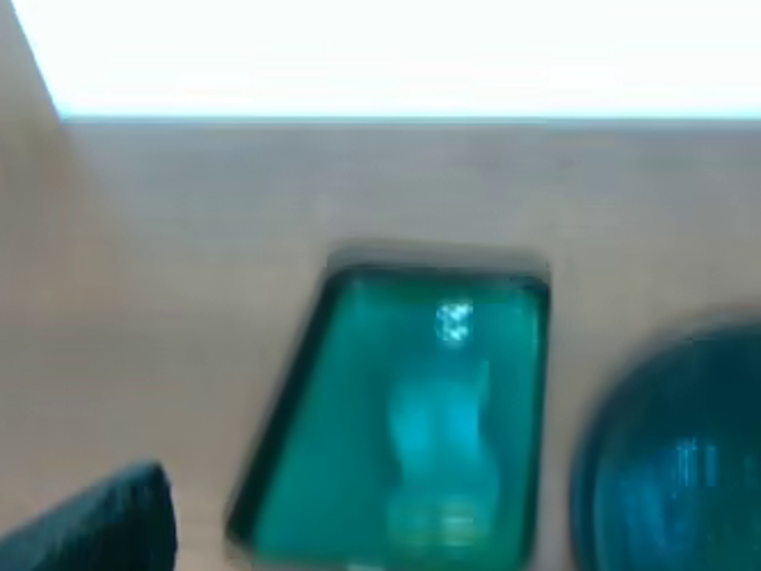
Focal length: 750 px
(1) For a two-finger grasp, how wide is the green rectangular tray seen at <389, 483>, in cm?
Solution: 19.6 cm wide.
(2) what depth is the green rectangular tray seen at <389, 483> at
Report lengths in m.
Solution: I'd say 0.504 m.
